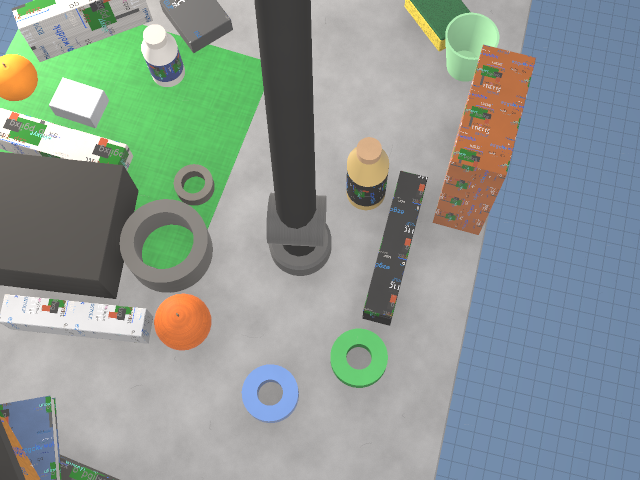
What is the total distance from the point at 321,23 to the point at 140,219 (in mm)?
393

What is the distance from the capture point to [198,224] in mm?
1112

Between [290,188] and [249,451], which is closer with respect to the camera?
[290,188]

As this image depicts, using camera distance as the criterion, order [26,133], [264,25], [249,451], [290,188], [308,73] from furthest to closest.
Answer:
[26,133] > [249,451] > [290,188] > [308,73] > [264,25]

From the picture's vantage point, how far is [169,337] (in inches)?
41.72

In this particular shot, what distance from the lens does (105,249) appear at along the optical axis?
41.85 inches

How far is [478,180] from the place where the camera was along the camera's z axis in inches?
38.97

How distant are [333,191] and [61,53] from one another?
1.450 feet

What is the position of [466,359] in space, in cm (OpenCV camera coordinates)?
(32.8, 26.8, 195.8)

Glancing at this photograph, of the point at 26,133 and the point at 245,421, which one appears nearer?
the point at 245,421

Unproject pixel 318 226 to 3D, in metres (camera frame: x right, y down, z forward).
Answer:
(-0.002, -0.016, 1.019)

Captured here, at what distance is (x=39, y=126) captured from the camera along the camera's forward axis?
1170 millimetres

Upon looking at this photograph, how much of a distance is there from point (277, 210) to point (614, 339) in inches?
47.92

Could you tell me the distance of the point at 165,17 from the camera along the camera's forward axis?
126.6 centimetres

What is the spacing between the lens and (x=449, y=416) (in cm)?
191.9

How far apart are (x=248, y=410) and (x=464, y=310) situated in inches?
11.85

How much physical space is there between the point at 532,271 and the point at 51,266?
126.2cm

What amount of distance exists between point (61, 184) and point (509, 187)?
1263 mm

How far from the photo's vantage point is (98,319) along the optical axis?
1079 millimetres

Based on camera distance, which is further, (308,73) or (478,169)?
(478,169)

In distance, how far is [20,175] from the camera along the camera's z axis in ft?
3.595

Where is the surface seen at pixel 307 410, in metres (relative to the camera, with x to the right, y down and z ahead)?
(-0.015, 0.211, 1.082)

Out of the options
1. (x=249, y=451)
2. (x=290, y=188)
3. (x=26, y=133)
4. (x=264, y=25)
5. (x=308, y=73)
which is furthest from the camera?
(x=26, y=133)
